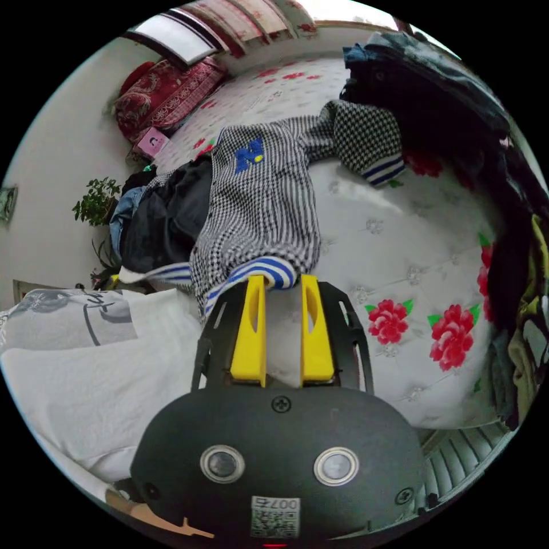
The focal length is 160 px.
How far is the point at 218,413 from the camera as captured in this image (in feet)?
0.14

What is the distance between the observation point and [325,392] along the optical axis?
46 millimetres

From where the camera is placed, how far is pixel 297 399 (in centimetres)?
4.5

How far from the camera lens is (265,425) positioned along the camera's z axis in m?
0.04

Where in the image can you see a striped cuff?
(382, 170)

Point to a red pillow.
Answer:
[166, 91]

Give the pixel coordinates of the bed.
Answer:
(400,240)

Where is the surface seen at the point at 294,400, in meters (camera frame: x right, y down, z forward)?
(0.008, 0.040, 0.045)

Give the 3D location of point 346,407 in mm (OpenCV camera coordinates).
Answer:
(25, 42, 41)

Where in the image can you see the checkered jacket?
(259, 211)

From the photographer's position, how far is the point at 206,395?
1.83 inches

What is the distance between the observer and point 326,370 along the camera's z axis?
5.9cm

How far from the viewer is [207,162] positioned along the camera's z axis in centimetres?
48.8

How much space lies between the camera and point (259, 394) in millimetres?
47
